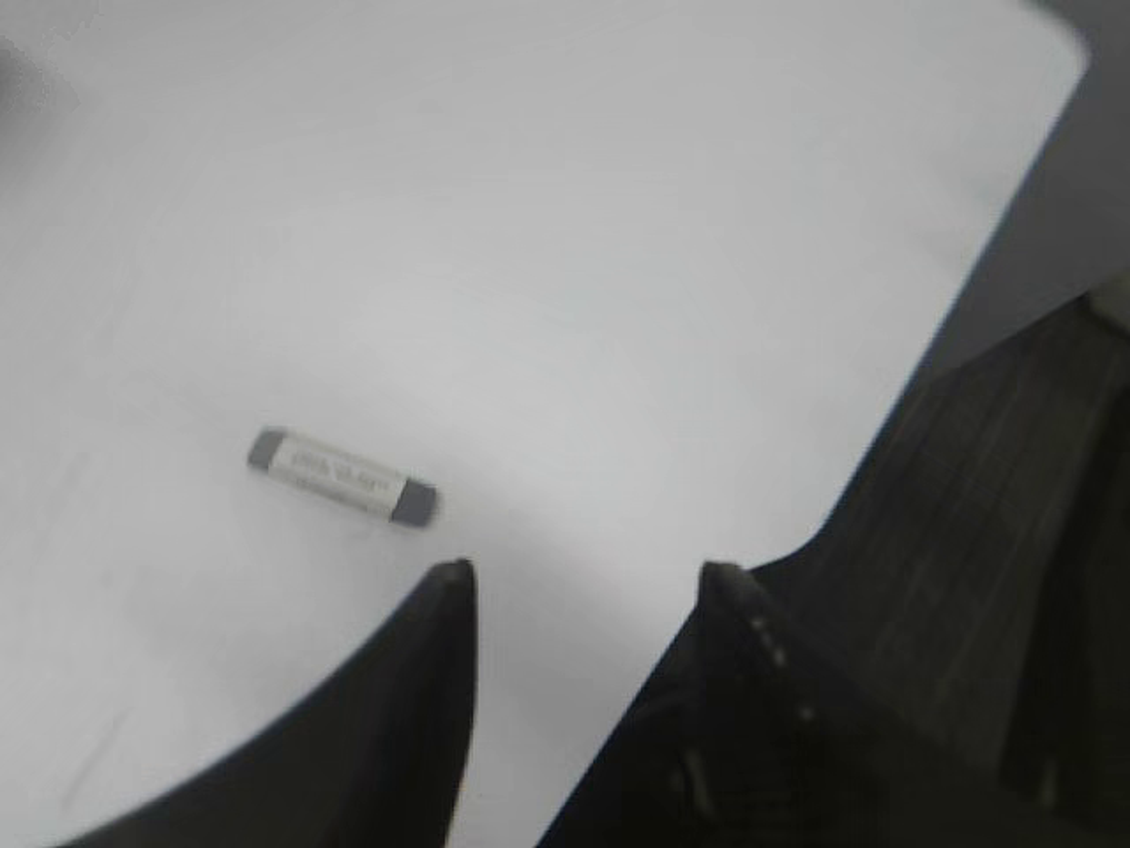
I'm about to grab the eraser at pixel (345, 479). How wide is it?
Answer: About 17 mm across.
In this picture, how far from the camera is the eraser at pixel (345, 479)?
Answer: I'd estimate 297 mm.
